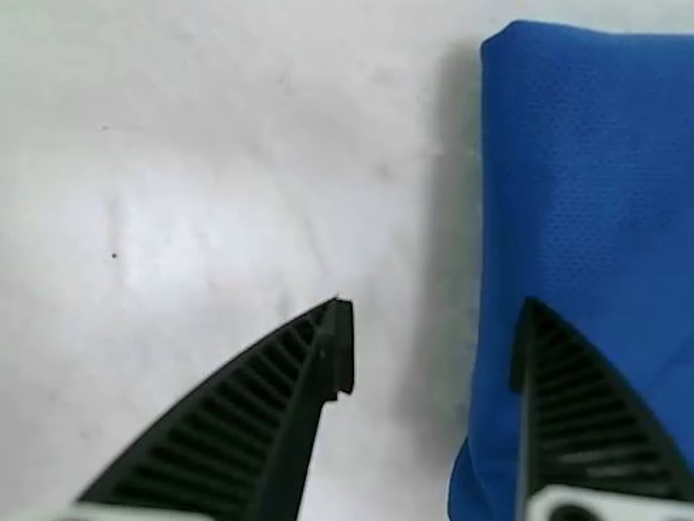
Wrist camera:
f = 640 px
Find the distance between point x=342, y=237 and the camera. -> 0.168 meters
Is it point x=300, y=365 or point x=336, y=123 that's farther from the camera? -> point x=336, y=123
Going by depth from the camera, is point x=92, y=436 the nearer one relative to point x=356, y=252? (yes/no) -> no
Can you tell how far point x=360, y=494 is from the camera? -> 0.210 meters
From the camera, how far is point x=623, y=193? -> 0.135 meters
